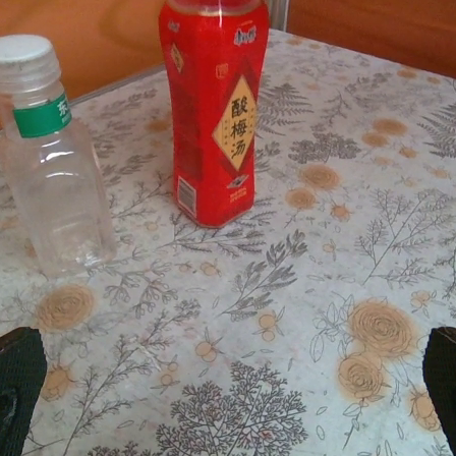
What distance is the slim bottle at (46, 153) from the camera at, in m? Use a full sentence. The slim bottle at (46, 153) lies at roughly 0.238 m from the camera.
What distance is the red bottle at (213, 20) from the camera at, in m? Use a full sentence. The red bottle at (213, 20) lies at roughly 0.233 m from the camera.
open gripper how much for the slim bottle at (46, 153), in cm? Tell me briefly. Measured across, the slim bottle at (46, 153) comes to 5.6 cm.
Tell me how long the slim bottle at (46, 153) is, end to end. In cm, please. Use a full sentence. Judging from the image, the slim bottle at (46, 153) is about 16.6 cm long.
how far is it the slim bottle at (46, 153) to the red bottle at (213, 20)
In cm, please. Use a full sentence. Measured point to point, the slim bottle at (46, 153) and the red bottle at (213, 20) are 12.7 cm apart.
